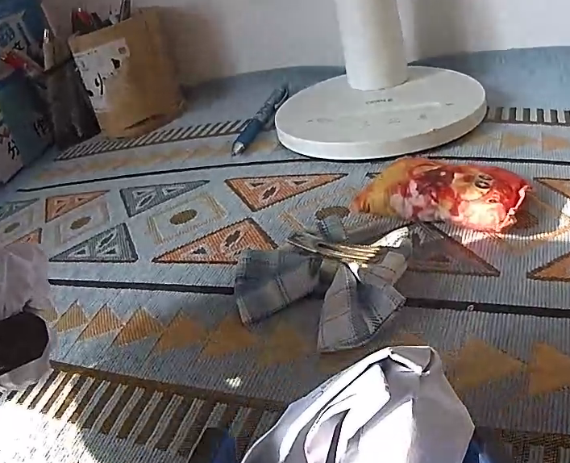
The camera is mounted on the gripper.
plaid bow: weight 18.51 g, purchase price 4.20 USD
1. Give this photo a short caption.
Plaid bow on a patterned tablecloth
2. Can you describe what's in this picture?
A grey plaid bow with a metal clip lies on a blue patterned cloth, near a shiny red and yellow packet, a blue pen, a round white stand and some containers holding pens.
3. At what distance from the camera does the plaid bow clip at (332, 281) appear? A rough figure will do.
About 217 millimetres.
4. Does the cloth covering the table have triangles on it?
Yes, it does.
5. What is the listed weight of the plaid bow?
18.51 g
